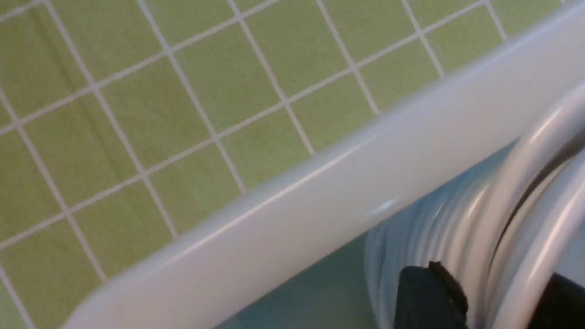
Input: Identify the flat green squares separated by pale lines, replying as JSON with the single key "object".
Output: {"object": "tiles"}
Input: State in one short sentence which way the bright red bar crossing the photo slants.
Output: The bar crossing the photo is white, not red, and it slants up from lower left to upper right.
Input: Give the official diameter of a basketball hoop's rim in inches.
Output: 18 inches
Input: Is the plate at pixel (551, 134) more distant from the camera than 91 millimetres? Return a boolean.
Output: True
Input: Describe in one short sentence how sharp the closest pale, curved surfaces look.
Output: They look soft and blurry rather than crisply focused.
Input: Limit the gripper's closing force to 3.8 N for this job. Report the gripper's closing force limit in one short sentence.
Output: The closing force limit is 3.8 N.
